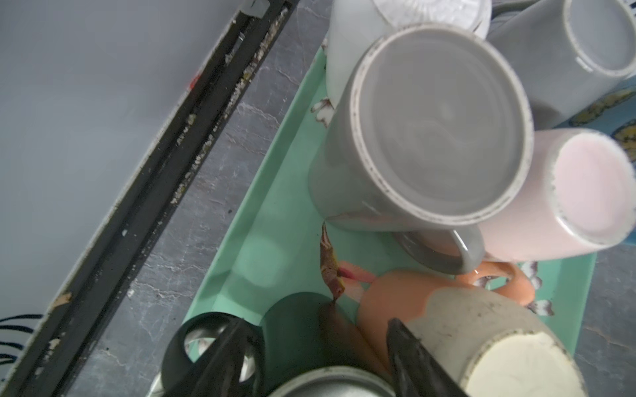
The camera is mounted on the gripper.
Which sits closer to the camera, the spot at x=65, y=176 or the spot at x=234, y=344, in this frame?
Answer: spot at x=234, y=344
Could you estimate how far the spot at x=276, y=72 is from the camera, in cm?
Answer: 20
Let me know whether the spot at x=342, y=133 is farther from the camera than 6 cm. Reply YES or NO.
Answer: YES
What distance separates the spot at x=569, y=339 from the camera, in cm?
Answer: 20
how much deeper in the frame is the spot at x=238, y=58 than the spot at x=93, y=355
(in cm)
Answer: 7
